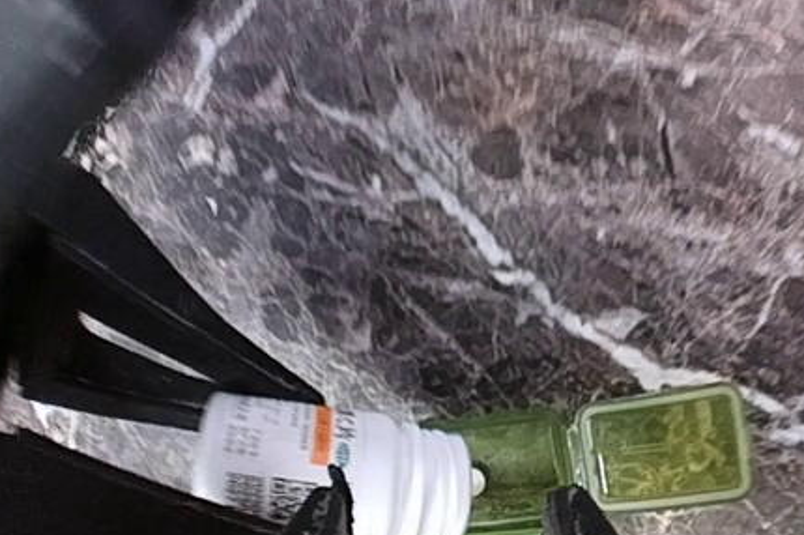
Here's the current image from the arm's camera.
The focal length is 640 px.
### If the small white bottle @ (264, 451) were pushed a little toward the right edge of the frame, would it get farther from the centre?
No

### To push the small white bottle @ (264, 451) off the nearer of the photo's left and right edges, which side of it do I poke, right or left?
Right

